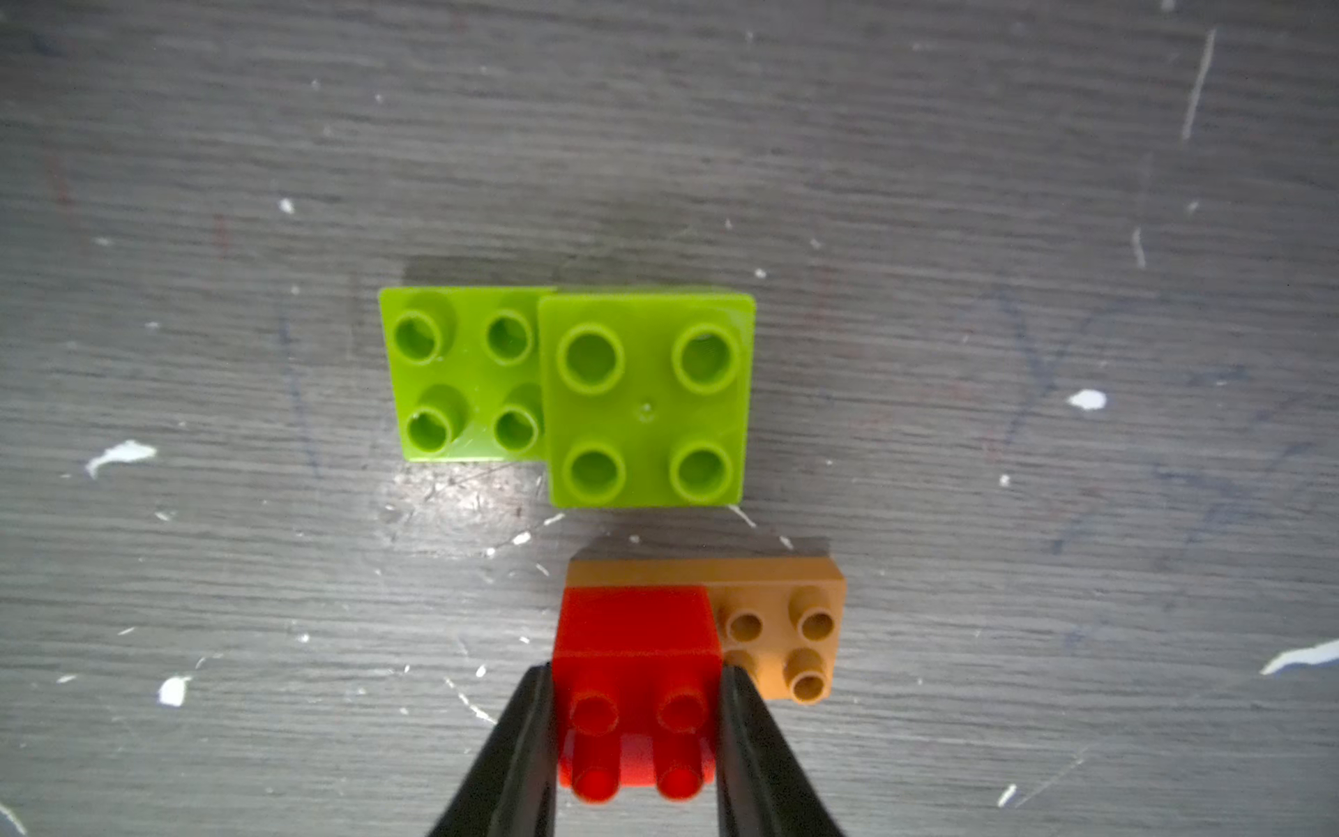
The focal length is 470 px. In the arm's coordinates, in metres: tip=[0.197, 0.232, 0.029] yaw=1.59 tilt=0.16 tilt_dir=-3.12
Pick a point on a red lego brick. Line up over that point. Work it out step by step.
Red lego brick: pixel (639, 640)
Going straight down, the gripper lands at: (655, 688)
Gap right in the image: about -0.004 m
Gap up in the image: about 0.015 m
Image right, in the arm's axes = (cos(yaw), sin(yaw)) = (cos(1.59), sin(1.59)) = (-0.019, 1.000)
Image up, in the arm's axes = (-sin(yaw), cos(yaw)) = (-1.000, -0.019)
Move = gap right * image right + gap up * image up = -0.004 * (-0.019, 1.000) + 0.015 * (-1.000, -0.019) = (-0.015, -0.004) m
Target = tip + move = (0.197, 0.232) + (-0.015, -0.004) = (0.182, 0.228) m
Distance to move = sqrt((-0.015)^2 + (-0.004)^2) = 0.016 m
Lined up before moving (within 0.02 m)? 0.016 < 0.02, so yes
